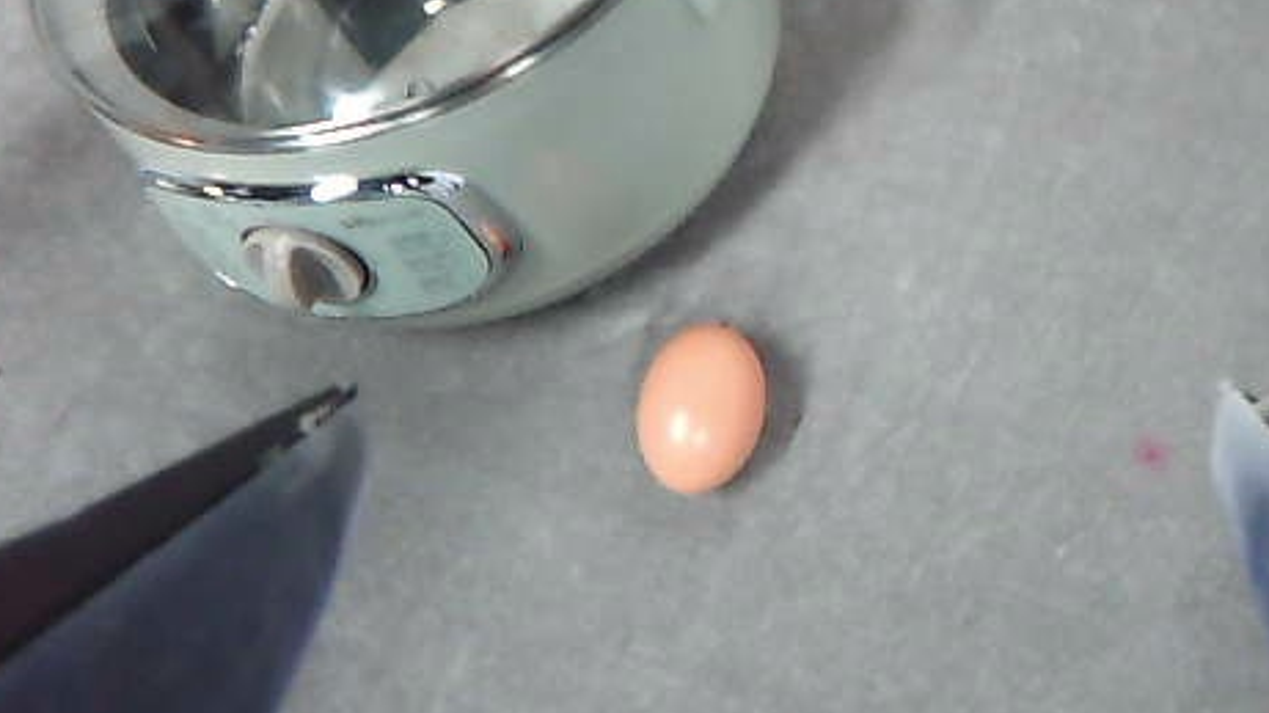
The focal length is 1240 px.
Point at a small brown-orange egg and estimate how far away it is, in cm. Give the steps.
Location: (703, 392)
Edges: (701, 326), (701, 491)
Size in the image = 491 - 326 = 165 px
Real size ~ 5.4 cm
Depth = focal length * real size / size in the image = 1240 * 5.4 / 165 = 40.6 cm
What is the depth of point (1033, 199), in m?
0.47
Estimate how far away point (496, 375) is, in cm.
46.4
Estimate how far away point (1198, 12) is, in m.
0.50
